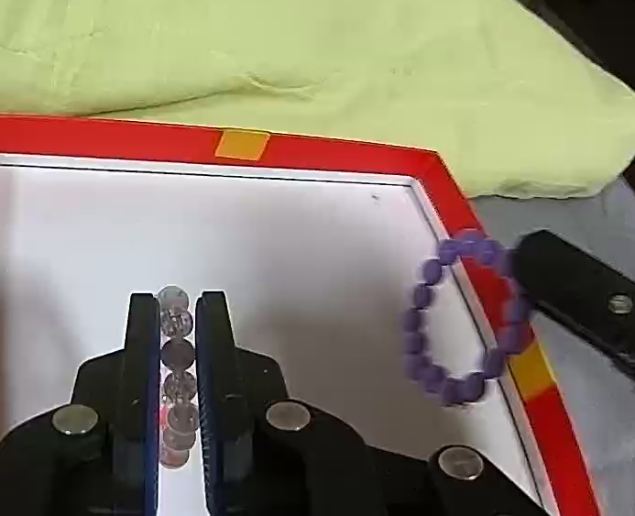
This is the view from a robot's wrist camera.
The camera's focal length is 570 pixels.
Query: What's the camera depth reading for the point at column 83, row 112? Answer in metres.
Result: 0.235
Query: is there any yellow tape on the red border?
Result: yes, there are yellow pieces on the red border.
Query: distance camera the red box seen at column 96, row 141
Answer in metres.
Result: 0.234
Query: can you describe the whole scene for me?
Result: a black gripper in the foreground has a strand of clear and greyish round beads between its jaws, above a white surface with a red rim. on the right, a purple bead bracelet hangs over the rim from another black gripper-like part. light green fabric is spread out behind it all, with a greyish surface off to the right.
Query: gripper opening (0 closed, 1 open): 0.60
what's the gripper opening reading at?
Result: it's at 0.60
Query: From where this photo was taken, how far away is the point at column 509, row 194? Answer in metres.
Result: 0.409
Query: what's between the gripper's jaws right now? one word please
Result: beads
